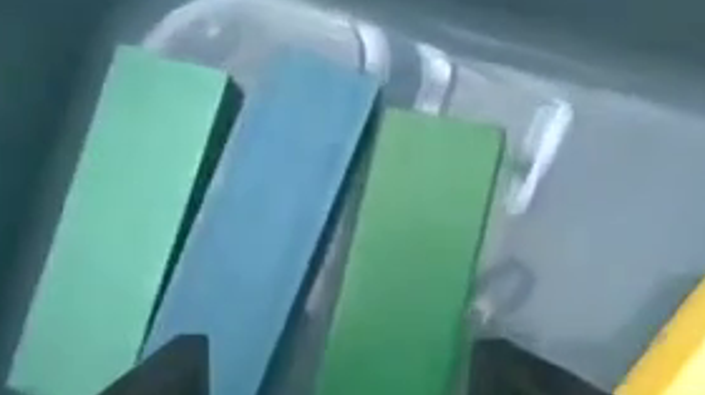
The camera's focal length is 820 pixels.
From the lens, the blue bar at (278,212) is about 16.5 cm away.
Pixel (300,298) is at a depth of 16.1 cm.
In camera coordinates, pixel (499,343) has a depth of 10.2 cm.
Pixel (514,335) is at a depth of 16.2 cm.
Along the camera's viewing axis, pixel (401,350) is 15.0 cm out.
